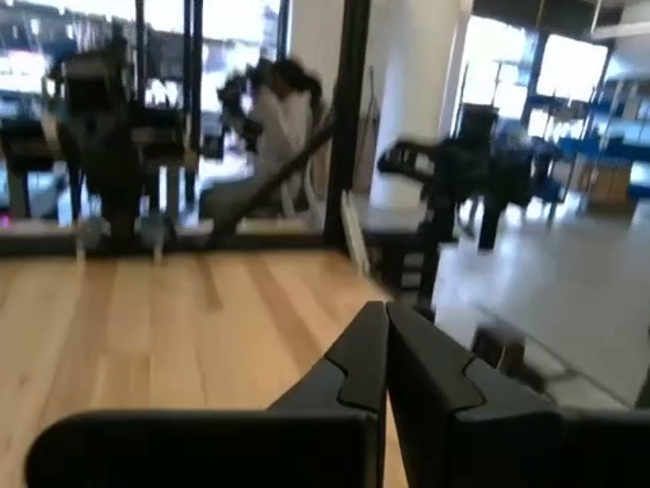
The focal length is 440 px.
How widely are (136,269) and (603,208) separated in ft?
17.003

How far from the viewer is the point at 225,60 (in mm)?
3846

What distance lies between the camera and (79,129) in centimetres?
53.9

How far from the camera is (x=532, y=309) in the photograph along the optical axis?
277.4 centimetres

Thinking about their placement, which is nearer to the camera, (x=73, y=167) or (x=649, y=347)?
(x=73, y=167)

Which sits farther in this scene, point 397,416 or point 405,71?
point 405,71

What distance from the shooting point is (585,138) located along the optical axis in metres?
4.429

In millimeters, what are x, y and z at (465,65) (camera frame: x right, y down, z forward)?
(1415, -1794, 4351)

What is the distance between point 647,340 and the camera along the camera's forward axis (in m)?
2.490

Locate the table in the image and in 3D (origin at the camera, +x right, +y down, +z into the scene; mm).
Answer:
(155, 326), at (-197, 96, 519)

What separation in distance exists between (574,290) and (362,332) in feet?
11.883

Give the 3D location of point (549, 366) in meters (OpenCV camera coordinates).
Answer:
(1.127, 0.616, 2.134)

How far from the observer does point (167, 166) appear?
0.587 metres

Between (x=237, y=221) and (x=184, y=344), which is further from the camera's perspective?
(x=237, y=221)

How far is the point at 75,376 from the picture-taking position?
41.6 cm

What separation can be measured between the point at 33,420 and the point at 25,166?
0.319 meters

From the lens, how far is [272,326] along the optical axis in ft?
1.785

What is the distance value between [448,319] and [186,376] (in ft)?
7.600
